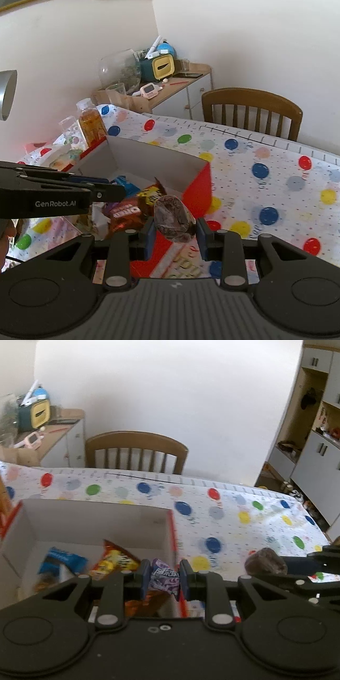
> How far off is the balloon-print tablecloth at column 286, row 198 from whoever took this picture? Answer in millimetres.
360
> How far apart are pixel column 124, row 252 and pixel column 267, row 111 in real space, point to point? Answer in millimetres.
856
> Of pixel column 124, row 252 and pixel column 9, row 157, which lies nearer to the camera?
pixel column 124, row 252
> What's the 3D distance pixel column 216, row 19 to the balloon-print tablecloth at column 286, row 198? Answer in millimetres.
1027
